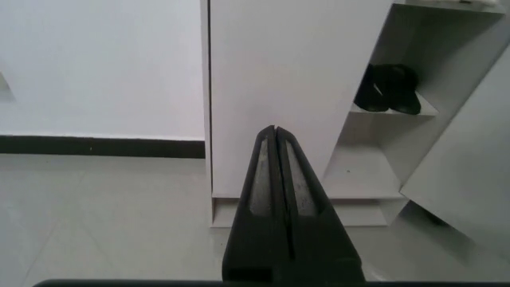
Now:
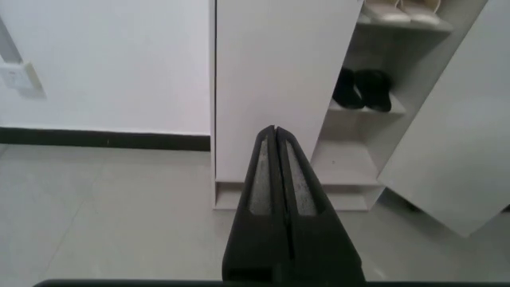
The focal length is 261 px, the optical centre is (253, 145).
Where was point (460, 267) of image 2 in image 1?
out of view
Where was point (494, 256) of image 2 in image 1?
out of view
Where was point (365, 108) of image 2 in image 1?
[389, 110]
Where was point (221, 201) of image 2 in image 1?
[218, 217]
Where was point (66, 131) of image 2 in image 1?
[42, 137]
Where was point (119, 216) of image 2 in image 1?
[100, 237]
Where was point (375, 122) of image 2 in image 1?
[397, 125]
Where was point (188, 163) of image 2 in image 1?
[181, 173]
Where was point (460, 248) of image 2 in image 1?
[496, 270]
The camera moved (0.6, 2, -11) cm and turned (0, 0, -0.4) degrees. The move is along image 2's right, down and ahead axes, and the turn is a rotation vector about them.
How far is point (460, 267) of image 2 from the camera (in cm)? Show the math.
Same point in image 1: out of view, so can't triangulate
Depth by eye: about 77.1 cm
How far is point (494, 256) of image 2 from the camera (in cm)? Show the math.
Same point in image 1: out of view, so can't triangulate
Depth by eye: about 80.3 cm
